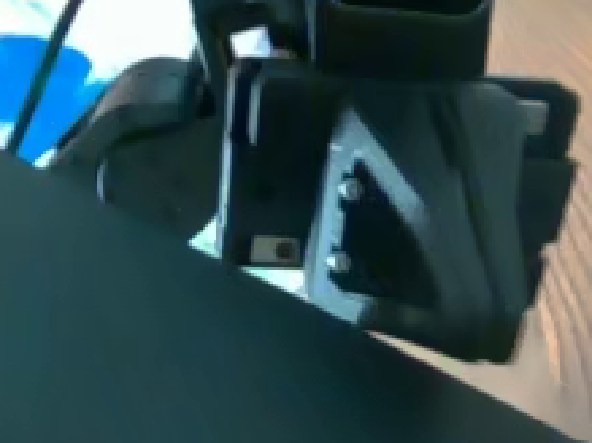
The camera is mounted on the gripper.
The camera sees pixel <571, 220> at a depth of 48.7 centimeters.
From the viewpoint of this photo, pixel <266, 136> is 24.1 centimeters away.
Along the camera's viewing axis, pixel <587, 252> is 45.7 centimeters out.
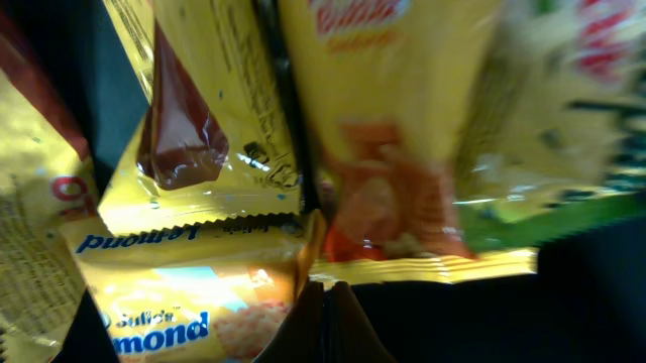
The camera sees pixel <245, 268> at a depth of 8.5 centimeters.
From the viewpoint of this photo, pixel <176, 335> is 8.8 centimeters away.
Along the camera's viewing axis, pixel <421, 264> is 8.6 centimeters out.
